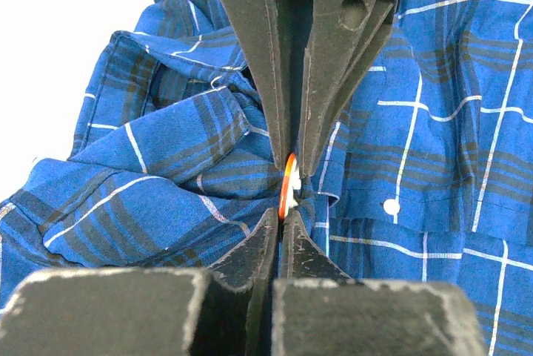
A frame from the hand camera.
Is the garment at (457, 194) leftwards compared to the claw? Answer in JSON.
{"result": false}
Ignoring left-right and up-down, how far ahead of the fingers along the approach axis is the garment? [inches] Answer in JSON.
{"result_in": 2.3}
